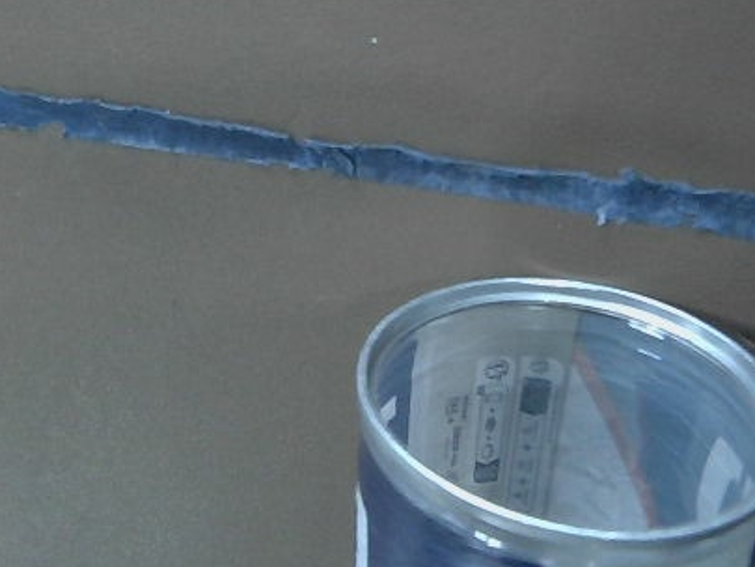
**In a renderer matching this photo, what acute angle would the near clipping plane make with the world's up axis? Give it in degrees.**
60

